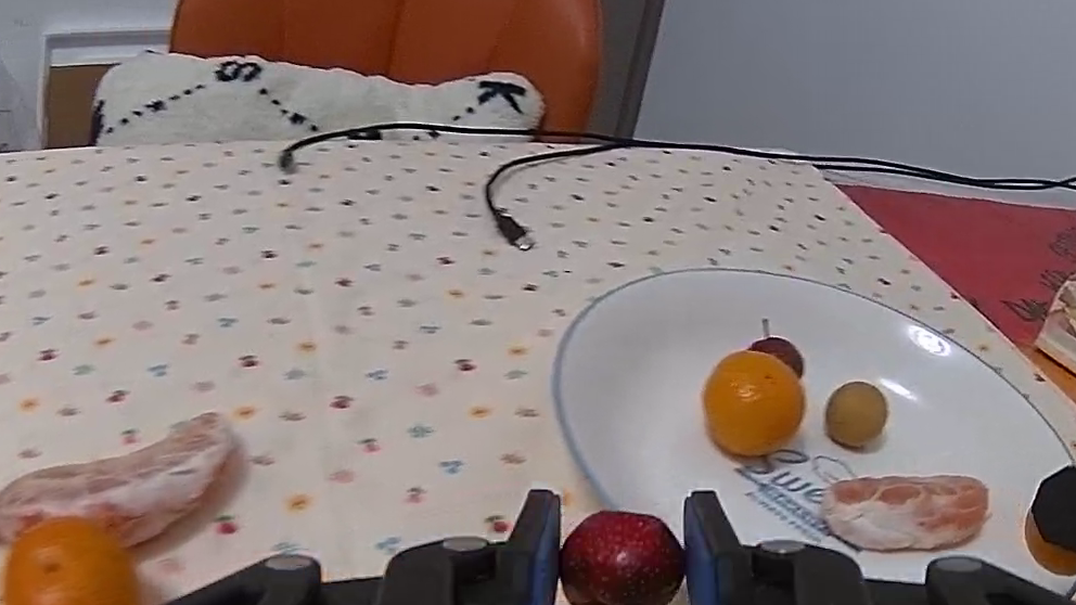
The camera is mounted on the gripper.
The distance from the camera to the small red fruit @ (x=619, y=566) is 13cm.
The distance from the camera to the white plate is 31cm.
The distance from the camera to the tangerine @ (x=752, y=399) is 28cm.
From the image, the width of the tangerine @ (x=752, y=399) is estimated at 4cm.
